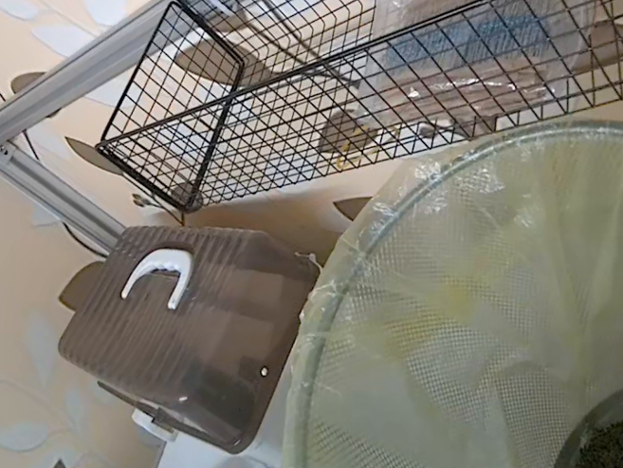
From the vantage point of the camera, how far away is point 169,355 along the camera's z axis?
2.171 ft

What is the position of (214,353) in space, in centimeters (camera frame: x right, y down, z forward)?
(-9.2, 10.2, 63.7)

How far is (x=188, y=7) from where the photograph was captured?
1.718ft

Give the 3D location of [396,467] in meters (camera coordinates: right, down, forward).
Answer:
(0.053, 0.131, 0.423)

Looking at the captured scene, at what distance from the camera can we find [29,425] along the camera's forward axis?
2.959ft

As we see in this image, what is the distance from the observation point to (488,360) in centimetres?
47.8

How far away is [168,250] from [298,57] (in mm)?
317

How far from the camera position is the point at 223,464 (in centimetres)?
81.3

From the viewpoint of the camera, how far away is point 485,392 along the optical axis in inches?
18.86

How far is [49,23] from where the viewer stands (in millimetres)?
637

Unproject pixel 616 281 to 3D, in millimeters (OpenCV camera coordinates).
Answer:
(199, 26, 425)

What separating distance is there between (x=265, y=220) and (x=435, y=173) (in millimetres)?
414

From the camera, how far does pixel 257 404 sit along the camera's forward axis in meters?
0.643

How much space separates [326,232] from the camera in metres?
0.772
